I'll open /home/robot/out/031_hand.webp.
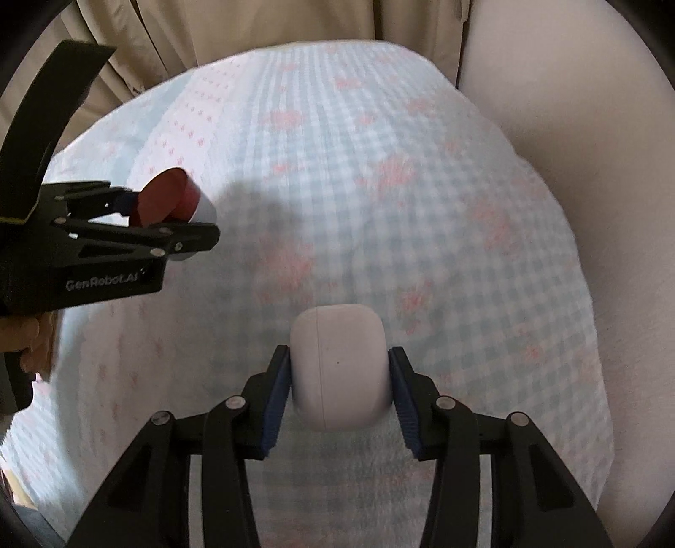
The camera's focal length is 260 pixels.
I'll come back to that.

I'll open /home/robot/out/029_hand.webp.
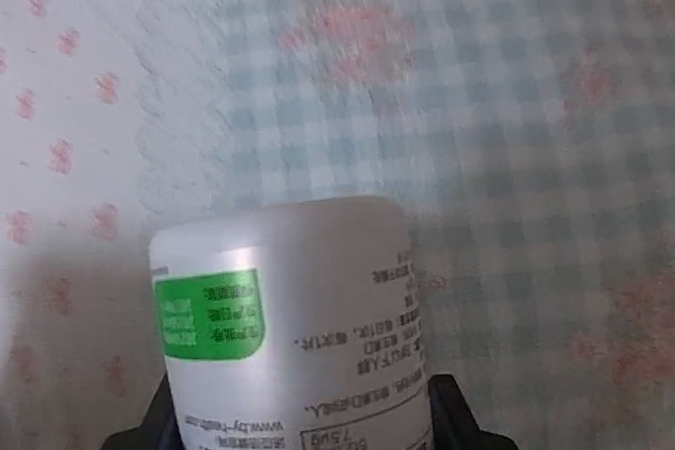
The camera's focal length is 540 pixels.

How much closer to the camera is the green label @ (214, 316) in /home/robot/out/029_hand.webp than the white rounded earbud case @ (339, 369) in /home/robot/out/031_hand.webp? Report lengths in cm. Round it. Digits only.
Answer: 2
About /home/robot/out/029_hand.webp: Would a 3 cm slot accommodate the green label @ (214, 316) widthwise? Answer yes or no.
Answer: yes
